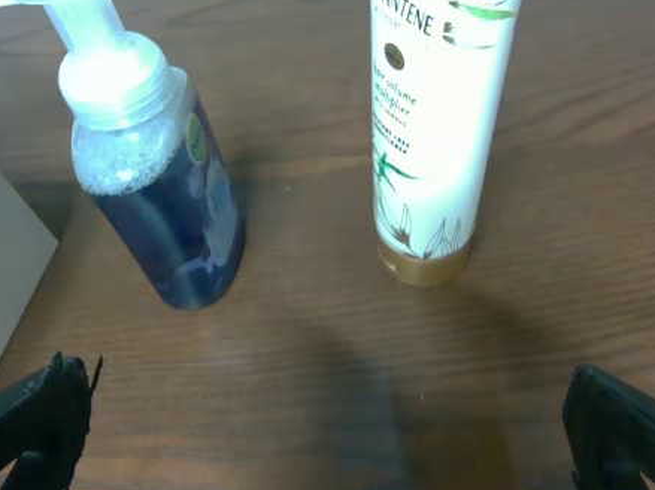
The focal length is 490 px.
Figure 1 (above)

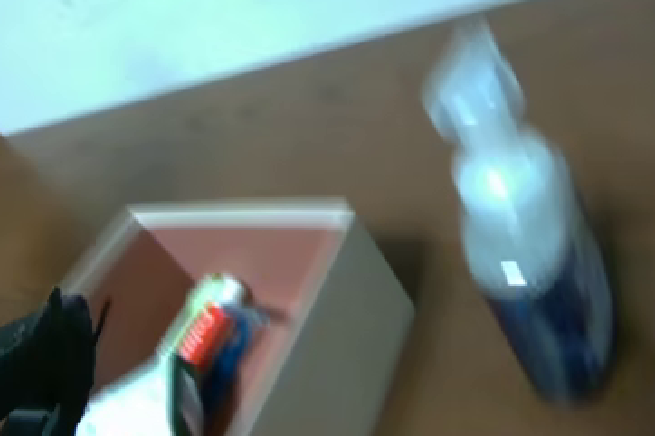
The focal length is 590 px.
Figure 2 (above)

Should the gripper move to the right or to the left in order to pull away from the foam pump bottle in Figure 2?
left
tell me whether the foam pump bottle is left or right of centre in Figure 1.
left
